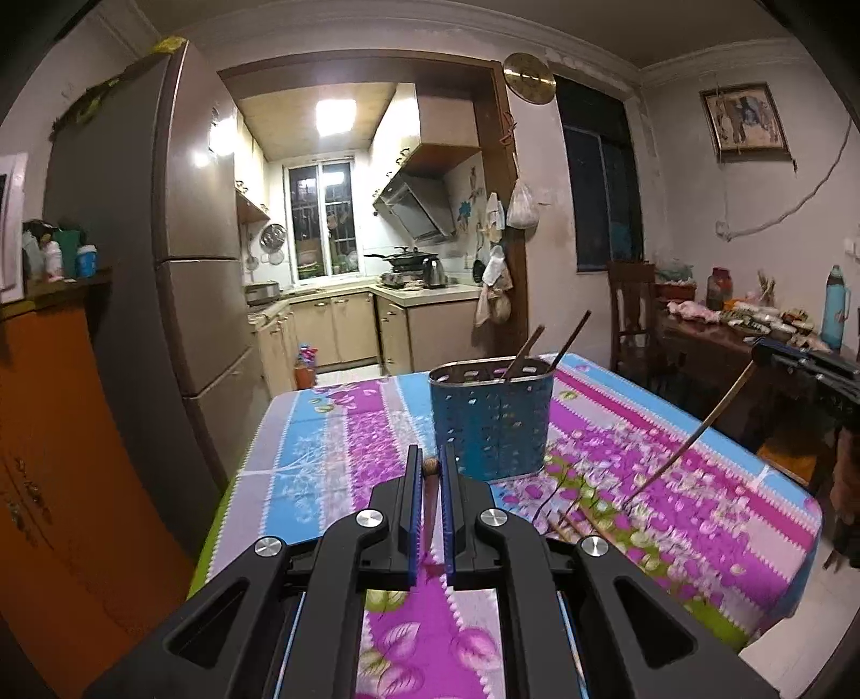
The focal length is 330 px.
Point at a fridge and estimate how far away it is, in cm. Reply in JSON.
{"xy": [199, 301], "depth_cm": 74.8}
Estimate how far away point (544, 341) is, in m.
1.737
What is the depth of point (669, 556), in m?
0.232
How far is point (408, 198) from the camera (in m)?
2.342
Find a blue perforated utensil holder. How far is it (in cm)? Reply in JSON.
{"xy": [492, 425], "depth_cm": 37.4}
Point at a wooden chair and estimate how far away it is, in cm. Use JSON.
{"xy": [632, 318], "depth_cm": 183.6}
